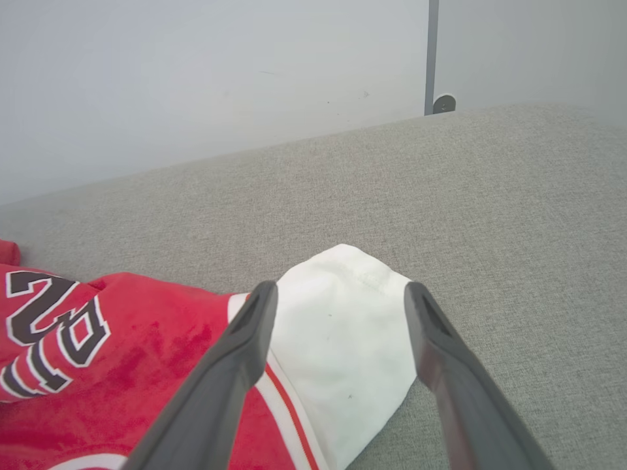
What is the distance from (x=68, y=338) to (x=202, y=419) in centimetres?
16.4

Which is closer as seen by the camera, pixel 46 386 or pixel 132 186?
pixel 46 386

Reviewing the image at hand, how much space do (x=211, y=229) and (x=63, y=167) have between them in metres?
0.46

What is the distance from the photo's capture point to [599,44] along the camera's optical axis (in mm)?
512

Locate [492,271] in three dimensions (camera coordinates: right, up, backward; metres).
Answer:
(0.127, -0.026, -0.222)

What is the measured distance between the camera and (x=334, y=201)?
0.979ft

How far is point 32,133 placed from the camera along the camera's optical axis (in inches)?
21.17

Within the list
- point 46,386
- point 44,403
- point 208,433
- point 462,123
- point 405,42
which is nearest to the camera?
point 208,433

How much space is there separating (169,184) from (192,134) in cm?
21.4

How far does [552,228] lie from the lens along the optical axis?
23.7 cm

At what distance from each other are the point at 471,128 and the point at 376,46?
0.749 feet

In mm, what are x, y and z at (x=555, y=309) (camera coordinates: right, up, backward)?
(156, -48, -196)

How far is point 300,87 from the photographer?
52.0 centimetres

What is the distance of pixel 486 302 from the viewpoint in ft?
0.68

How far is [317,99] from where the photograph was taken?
53.6cm

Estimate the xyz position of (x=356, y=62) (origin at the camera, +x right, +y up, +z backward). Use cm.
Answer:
(6.7, 26.8, -49.6)

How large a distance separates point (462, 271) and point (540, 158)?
0.17 m

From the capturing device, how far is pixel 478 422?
6.1cm

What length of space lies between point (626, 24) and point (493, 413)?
766 millimetres

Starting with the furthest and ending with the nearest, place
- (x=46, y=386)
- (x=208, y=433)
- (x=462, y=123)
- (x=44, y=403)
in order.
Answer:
(x=462, y=123)
(x=44, y=403)
(x=46, y=386)
(x=208, y=433)

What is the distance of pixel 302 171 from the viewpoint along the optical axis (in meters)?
0.34

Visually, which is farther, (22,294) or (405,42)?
(405,42)

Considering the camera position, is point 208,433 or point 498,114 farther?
point 498,114
